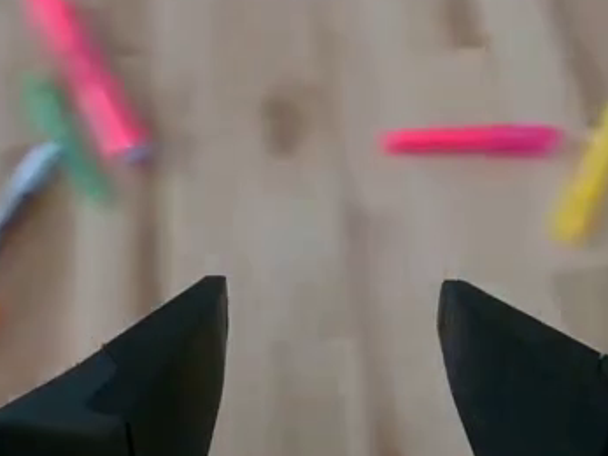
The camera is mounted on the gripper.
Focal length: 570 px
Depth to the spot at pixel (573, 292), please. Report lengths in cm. 26.6
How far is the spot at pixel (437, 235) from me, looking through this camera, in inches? 10.9
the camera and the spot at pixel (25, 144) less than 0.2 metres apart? no
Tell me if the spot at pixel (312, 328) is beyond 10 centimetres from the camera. yes
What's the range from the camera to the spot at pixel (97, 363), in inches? 2.7
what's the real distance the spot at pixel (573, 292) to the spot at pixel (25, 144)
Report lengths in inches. 11.3
